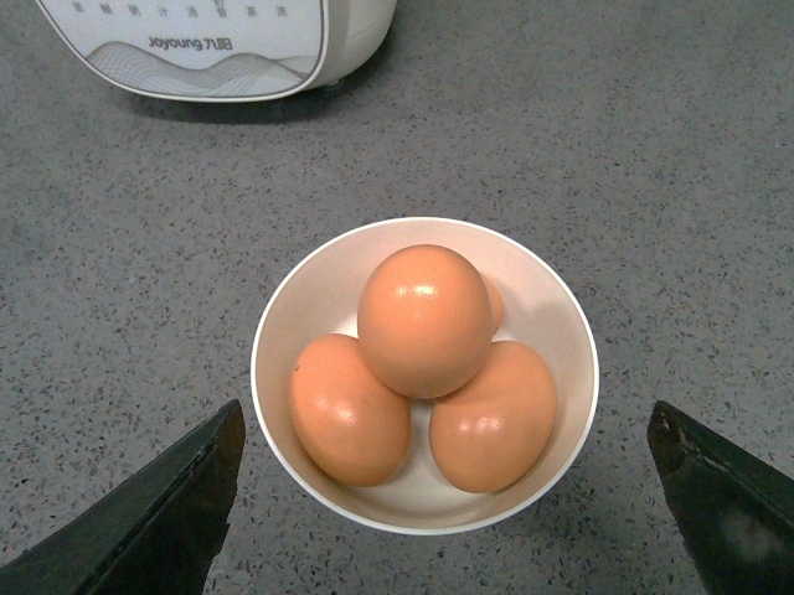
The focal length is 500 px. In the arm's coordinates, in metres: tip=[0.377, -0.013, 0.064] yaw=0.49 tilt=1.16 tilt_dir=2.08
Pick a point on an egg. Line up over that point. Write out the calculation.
Egg: pixel (491, 427)
Going straight down, the gripper lands at: (430, 515)
Error right in the image ≈ 0.020 m
Error up in the image ≈ 0.020 m
Image right, in the arm's axes = (cos(yaw), sin(yaw)) = (cos(0.49), sin(0.49)) = (0.882, 0.471)
Image up, in the arm's axes = (-sin(yaw), cos(yaw)) = (-0.471, 0.882)
Move = error right × image right + error up × image up = 0.020 × (0.882, 0.471) + 0.020 × (-0.471, 0.882) = (0.008, 0.027) m
New position = tip + move = (0.377, -0.013) + (0.008, 0.027) = (0.385, 0.014) m
Length of the move = √(0.008² + 0.027²) = 0.028 m
Lined up before the move (within 0.02 m)? 0.028 ≥ 0.02, so no
